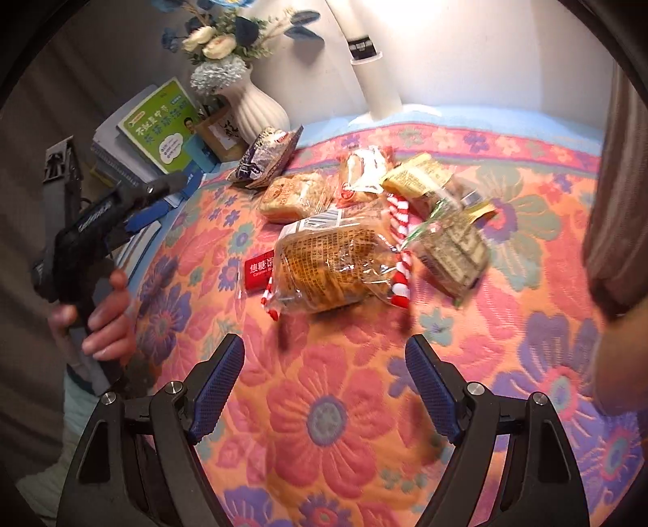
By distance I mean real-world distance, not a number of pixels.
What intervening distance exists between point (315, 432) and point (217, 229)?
0.30 metres

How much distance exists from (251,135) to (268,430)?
1.420 ft

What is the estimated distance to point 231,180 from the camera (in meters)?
0.36

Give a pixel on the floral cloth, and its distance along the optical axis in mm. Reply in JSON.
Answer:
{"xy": [324, 422], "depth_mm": 149}

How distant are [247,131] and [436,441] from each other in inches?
18.95

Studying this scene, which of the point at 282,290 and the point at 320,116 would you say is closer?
the point at 282,290

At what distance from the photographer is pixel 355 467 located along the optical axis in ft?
0.40

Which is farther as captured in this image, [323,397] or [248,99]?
[248,99]

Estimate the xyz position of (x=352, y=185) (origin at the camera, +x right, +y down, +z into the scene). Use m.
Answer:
(0.028, -0.081, 0.224)

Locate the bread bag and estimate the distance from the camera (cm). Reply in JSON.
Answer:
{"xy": [332, 264], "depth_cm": 16.3}

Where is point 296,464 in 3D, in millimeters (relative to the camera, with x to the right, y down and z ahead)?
(-18, 138, 137)

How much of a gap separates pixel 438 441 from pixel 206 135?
1.936 feet

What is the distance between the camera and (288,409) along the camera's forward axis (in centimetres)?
16.4

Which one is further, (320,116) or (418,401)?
(320,116)

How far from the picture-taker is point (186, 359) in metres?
0.23

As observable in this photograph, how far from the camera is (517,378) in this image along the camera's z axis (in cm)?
10.8

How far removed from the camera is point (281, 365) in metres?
0.19

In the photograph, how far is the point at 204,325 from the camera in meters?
0.25

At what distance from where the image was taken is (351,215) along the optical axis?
18.5 cm
